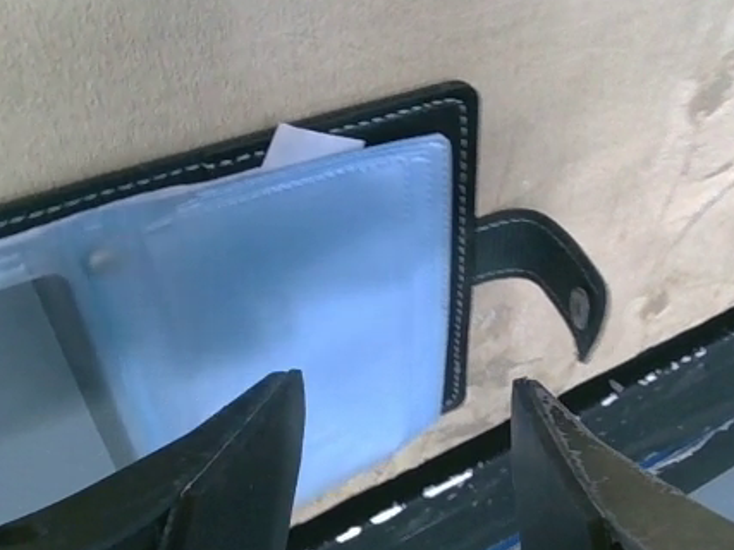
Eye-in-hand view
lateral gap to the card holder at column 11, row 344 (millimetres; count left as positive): 68
